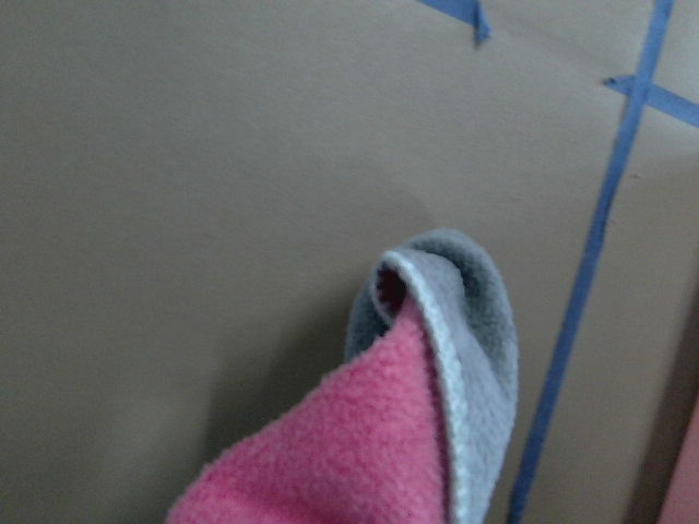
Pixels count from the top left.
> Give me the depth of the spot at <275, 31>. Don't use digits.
One hundred eighty millimetres
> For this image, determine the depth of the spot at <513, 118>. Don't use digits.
Two hundred eleven millimetres
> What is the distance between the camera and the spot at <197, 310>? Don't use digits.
One hundred eighty-two millimetres
